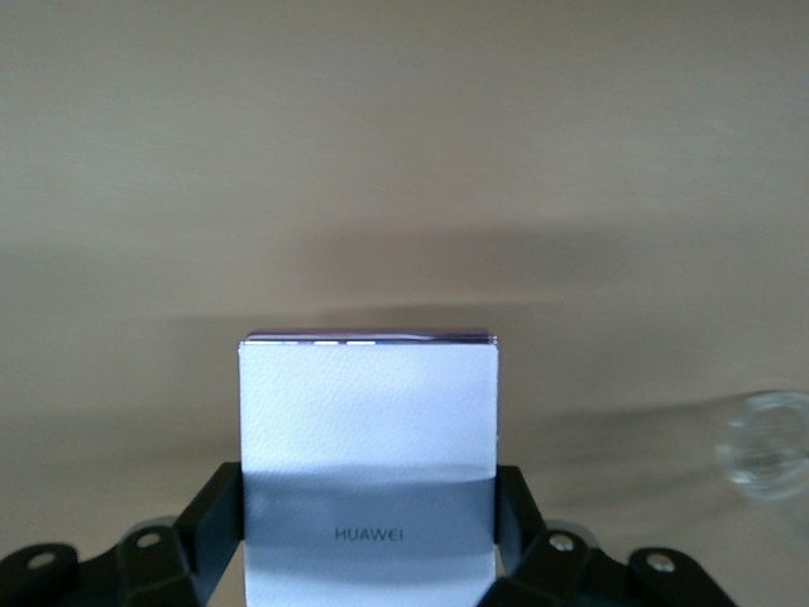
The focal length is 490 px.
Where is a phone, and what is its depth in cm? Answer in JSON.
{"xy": [369, 426], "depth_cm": 13.7}
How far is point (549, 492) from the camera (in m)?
0.258
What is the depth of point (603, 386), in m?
0.249
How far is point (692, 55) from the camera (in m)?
0.222
